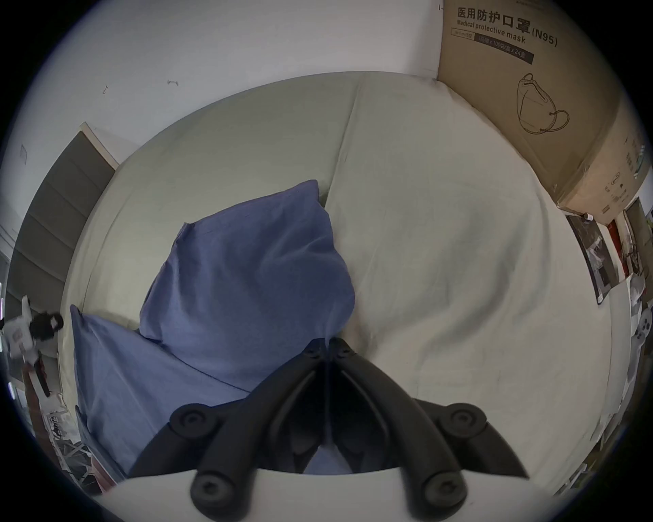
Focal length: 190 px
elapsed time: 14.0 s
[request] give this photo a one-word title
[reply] grasping
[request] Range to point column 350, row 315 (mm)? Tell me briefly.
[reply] Somewhere near 132 mm.
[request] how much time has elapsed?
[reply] 14.0 seconds have elapsed.
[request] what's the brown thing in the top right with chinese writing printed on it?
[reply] a cardboard box
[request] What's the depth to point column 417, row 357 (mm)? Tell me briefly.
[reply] 124 mm from the camera.
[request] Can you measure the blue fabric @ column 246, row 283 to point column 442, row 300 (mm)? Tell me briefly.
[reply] Approximately 161 mm.
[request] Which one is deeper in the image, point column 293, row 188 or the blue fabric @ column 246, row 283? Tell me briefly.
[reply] Point column 293, row 188 is farther.
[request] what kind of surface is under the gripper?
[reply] a pale beige, fabric-like surface
